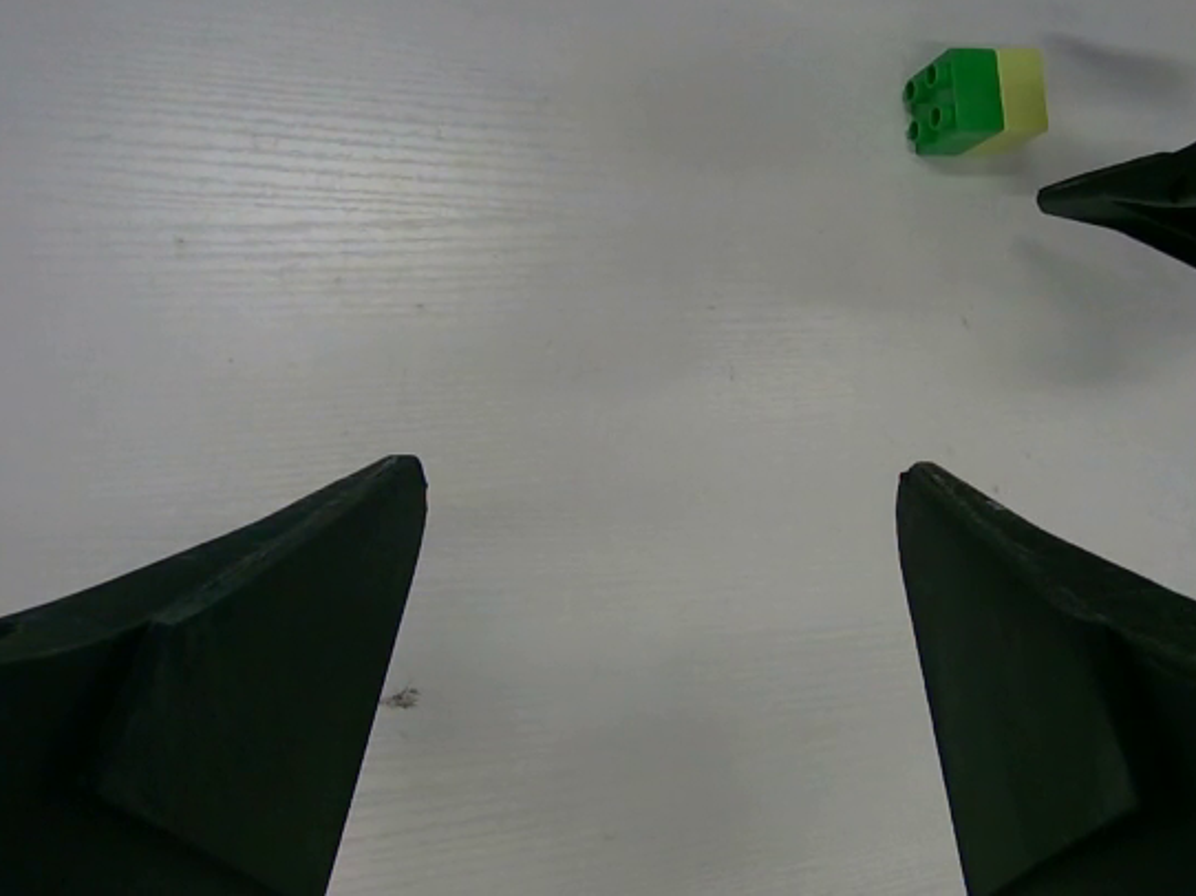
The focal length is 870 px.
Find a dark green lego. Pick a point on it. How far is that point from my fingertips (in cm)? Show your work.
Where the fingertips would meet: at (654, 478), depth ≈ 14.9 cm
Dark green lego: at (952, 100), depth ≈ 31.4 cm
Ahead = object depth − fingertip depth = 31.4 − 14.9 = 16.5 cm
Right of the fingertips ≈ 10.3 cm
Down from the fingertips ≈ -11.9 cm
Total distance = √(ahead² + right² + down²) = √(16.5² + 10.3² + (-11.9)²) = 22.8 cm
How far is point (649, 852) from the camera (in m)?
0.299
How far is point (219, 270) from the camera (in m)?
0.275
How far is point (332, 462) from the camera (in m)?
0.280
